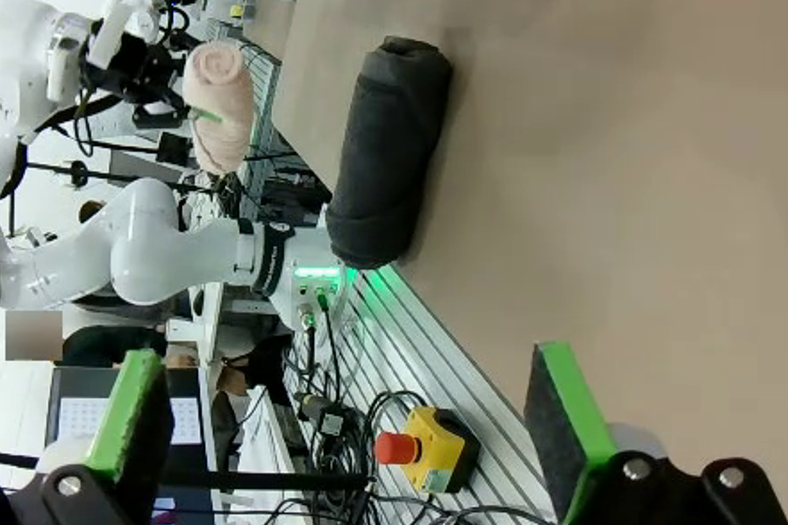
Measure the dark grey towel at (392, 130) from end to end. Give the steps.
True size: about 20.7 cm
Opposite edges: (358, 267), (414, 42)
Size in the image = sqrt((414 - 358)^2 + (267 - 42)^2) = 232 px
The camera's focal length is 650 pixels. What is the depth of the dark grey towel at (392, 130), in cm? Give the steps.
Depth = focal length * true size / size in the image = 650 * 20.7 / 232 = 58.0 cm
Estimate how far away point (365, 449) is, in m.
0.915
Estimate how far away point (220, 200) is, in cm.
239.7
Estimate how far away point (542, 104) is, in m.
0.439
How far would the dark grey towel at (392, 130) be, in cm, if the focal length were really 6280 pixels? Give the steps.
Depth = focal length * true size / size in the image = 6280 * 20.7 / 232 = 560.3 cm
